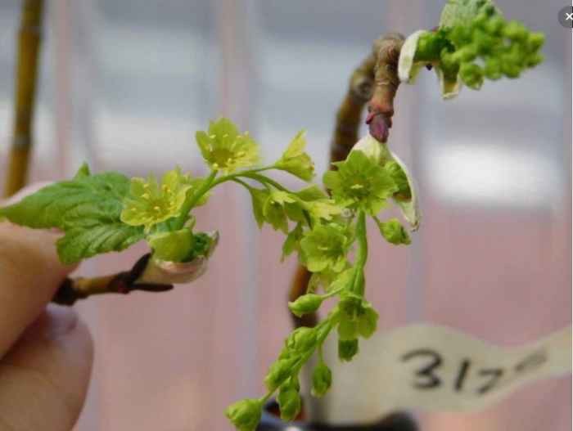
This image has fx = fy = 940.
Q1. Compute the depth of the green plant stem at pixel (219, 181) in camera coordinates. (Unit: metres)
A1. 0.110 metres.

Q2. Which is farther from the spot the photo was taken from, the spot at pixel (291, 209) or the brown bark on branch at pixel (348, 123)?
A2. The brown bark on branch at pixel (348, 123).

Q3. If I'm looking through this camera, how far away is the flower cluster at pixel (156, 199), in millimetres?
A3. 112 millimetres.

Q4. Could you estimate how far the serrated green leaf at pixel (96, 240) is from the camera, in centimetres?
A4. 12.2 centimetres.

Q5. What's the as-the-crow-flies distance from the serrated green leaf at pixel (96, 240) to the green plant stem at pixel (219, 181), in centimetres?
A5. 2.2 centimetres.

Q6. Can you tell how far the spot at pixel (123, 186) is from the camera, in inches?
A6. 5.2 inches.

